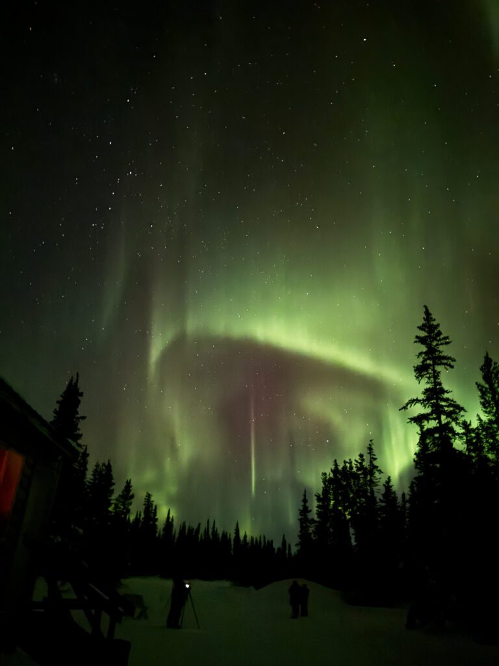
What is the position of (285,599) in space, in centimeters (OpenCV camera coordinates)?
(296, 2186, 3416)

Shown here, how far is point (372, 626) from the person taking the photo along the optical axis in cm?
1958

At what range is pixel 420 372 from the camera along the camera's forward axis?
25547 millimetres

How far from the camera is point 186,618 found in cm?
1942

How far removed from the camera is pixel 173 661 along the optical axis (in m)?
9.78

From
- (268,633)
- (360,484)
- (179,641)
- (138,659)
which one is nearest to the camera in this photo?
(138,659)

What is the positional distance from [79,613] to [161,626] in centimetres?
340

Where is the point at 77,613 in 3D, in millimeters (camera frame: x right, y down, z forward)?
(-6636, 10826, 16094)

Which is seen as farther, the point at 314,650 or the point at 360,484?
the point at 360,484

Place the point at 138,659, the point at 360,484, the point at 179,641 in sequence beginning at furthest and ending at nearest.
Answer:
the point at 360,484
the point at 179,641
the point at 138,659

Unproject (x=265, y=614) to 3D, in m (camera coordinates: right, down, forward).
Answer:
(0.90, 15.84, 23.44)

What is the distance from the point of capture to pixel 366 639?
599 inches

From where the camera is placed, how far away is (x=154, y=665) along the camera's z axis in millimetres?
9203

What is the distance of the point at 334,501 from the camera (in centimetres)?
5794

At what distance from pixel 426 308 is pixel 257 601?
1014 inches

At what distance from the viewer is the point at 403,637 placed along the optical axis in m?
15.5

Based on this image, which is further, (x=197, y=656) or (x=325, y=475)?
(x=325, y=475)

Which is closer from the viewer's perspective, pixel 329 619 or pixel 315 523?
pixel 329 619

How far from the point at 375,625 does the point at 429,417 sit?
35.7 ft

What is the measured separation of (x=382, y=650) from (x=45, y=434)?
12313 millimetres

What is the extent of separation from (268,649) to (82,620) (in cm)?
643

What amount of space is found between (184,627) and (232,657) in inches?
227

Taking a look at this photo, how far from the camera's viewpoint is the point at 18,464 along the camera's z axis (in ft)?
28.6
